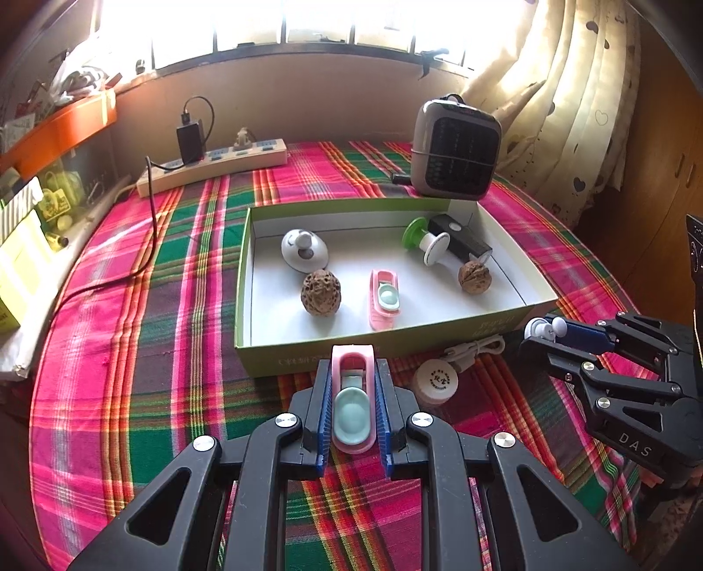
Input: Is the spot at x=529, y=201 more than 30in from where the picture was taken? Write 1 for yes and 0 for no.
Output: 0
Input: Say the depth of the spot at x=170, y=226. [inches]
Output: 10.0
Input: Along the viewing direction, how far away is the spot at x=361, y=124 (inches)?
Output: 19.6
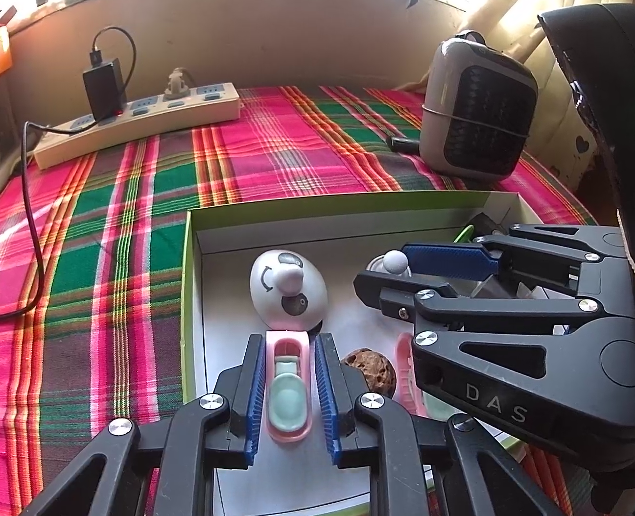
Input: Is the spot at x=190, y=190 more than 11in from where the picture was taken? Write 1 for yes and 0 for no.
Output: 0
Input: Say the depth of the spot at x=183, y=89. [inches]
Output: 11.2
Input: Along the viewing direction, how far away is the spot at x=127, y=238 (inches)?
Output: 6.7
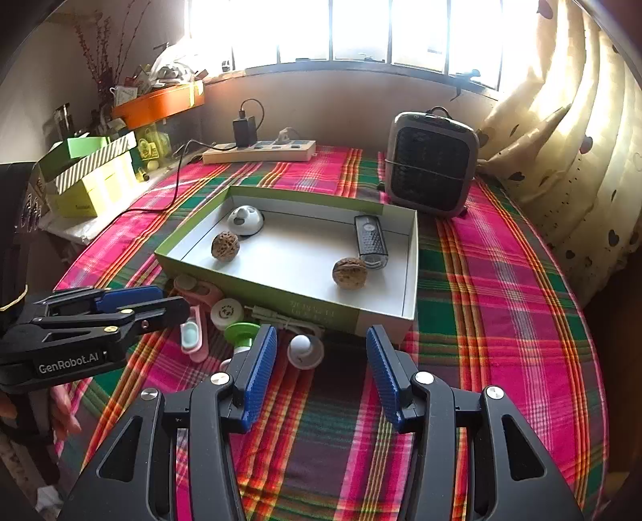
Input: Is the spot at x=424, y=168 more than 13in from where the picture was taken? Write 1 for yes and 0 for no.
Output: 0
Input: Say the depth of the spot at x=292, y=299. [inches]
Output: 6.8
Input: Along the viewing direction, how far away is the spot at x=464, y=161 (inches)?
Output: 9.3
